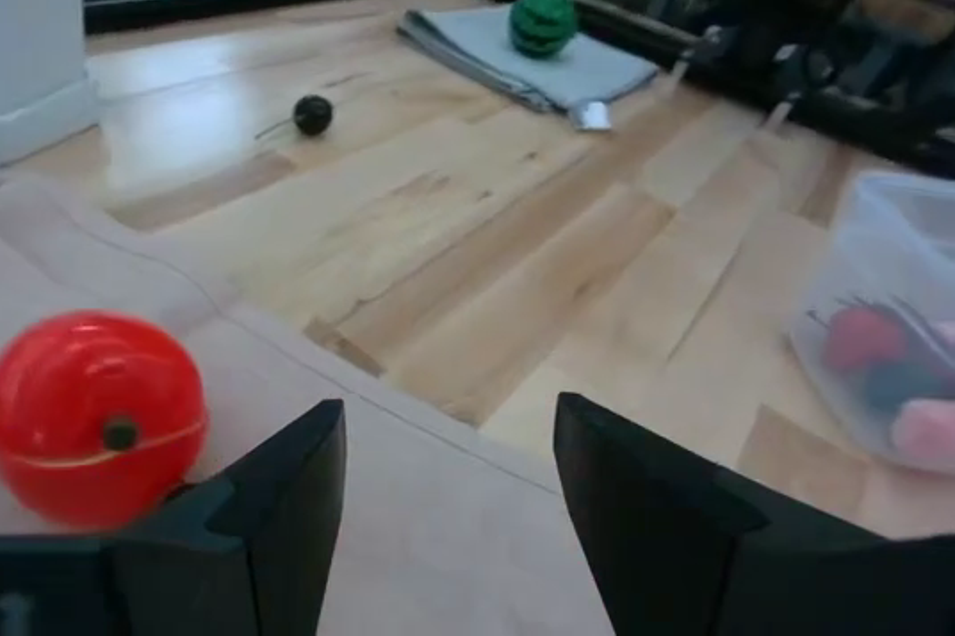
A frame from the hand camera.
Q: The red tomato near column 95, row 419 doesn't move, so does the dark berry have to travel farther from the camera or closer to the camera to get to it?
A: closer
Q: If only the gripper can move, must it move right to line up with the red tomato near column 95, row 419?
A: no
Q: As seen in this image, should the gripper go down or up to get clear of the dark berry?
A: down
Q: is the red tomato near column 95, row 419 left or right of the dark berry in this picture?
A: left
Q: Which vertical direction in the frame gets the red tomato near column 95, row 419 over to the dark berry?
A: up
